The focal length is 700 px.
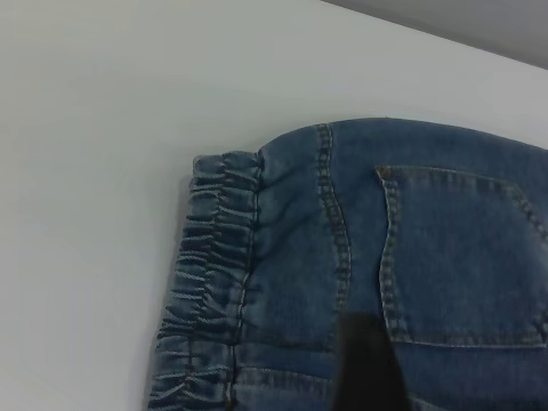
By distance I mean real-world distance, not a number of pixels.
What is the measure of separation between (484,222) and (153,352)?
23.9 cm

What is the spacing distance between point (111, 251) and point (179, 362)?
0.08 metres

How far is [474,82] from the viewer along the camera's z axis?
0.56 m

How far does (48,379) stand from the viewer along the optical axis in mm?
349

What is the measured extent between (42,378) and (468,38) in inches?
17.90

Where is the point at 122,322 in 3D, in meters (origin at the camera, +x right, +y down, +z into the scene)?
(-0.082, 0.063, 0.375)

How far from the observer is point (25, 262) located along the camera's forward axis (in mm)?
373

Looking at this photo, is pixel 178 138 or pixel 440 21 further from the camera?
pixel 440 21

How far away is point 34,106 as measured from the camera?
1.375ft

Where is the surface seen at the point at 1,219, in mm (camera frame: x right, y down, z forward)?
(-149, 8, 379)

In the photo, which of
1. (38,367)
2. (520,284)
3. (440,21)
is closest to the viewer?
(38,367)

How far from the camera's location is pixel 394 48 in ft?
1.81

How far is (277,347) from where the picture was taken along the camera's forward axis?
0.37 m

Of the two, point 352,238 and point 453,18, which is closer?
point 352,238

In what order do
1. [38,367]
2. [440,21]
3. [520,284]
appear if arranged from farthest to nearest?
[440,21] → [520,284] → [38,367]

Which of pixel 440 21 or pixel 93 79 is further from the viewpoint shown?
pixel 440 21

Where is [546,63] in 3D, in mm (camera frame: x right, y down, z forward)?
(239, -125, 632)

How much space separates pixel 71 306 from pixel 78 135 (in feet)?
0.36

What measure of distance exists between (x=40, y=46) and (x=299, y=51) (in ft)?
0.60

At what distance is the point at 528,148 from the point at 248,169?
0.23 m

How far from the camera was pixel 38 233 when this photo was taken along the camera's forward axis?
15.04 inches

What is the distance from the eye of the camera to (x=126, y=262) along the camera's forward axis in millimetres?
391

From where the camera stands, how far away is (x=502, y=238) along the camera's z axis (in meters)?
0.47
